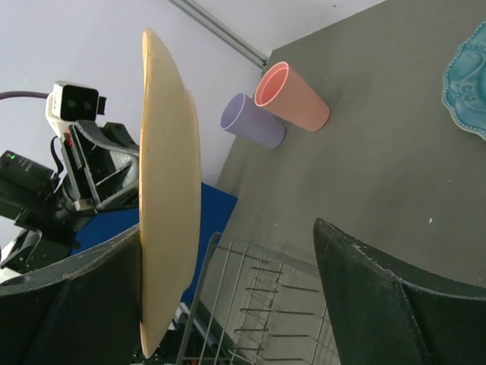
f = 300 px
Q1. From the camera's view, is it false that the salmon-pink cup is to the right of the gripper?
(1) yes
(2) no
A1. (2) no

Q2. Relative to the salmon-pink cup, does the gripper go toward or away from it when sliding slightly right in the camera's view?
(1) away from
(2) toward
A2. (2) toward

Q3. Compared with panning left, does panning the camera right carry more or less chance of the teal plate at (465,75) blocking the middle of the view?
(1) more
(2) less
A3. (1) more

